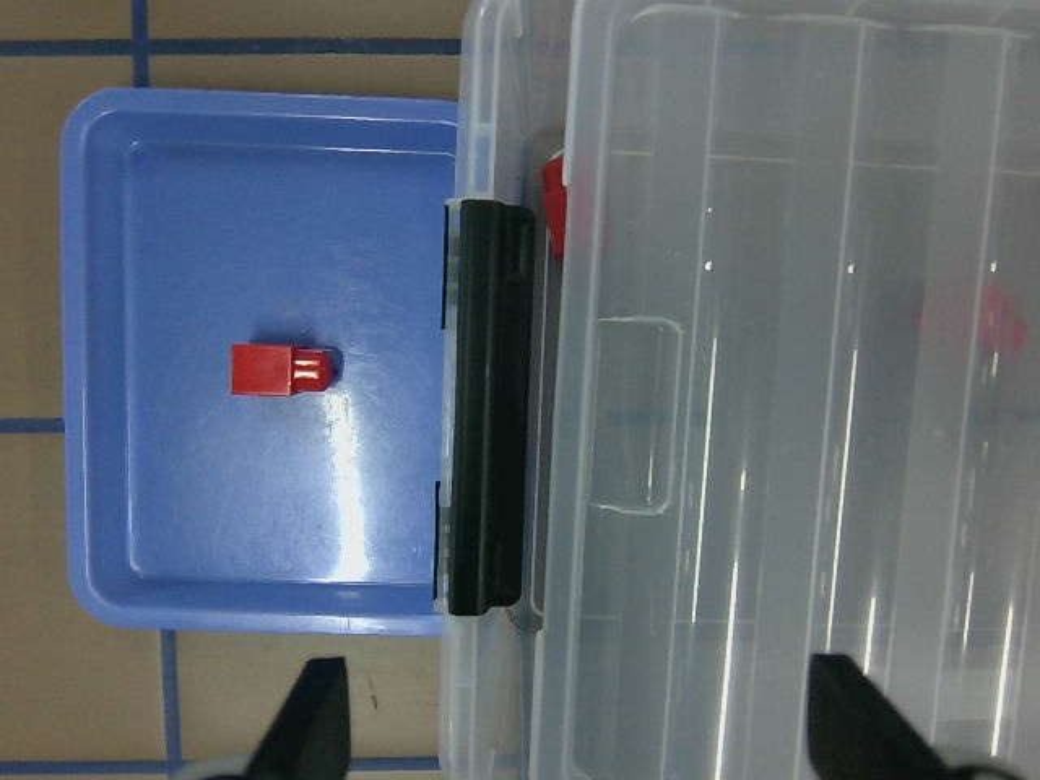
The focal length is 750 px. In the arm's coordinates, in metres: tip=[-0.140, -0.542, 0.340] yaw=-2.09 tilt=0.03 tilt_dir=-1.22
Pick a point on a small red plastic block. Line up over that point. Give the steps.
Small red plastic block: pixel (265, 369)
Spot straight below the gripper: (534, 437)
Gap right in the image ≈ -0.163 m
Gap up in the image ≈ 0.048 m
Image right, in the arm's axes = (cos(yaw), sin(yaw)) = (cos(-2.09), sin(-2.09)) = (-0.496, -0.868)
Image up, in the arm's axes = (-sin(yaw), cos(yaw)) = (0.868, -0.496)
Move = gap right * image right + gap up * image up = -0.163 * (-0.496, -0.868) + 0.048 * (0.868, -0.496) = (0.123, 0.118) m
Target = tip + move = (-0.140, -0.542) + (0.123, 0.118) = (-0.017, -0.424) m
Distance to move = sqrt(0.123^2 + 0.118^2) = 0.170 m
Lined up to begin with (within 0.02 m)? 0.170 >= 0.02, so no
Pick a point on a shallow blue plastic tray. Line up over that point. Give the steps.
Shallow blue plastic tray: pixel (229, 218)
Spot straight below the gripper: (534, 437)
Gap right in the image ≈ -0.193 m
Gap up in the image ≈ 0.143 m
Image right, in the arm's axes = (cos(yaw), sin(yaw)) = (cos(-2.09), sin(-2.09)) = (-0.496, -0.868)
Image up, in the arm's axes = (-sin(yaw), cos(yaw)) = (0.868, -0.496)
Move = gap right * image right + gap up * image up = -0.193 * (-0.496, -0.868) + 0.143 * (0.868, -0.496) = (0.220, 0.097) m
Target = tip + move = (-0.140, -0.542) + (0.220, 0.097) = (0.080, -0.445) m
Distance to move = sqrt(0.220^2 + 0.097^2) = 0.240 m
Lined up to begin with (within 0.02 m)? 0.240 >= 0.02, so no
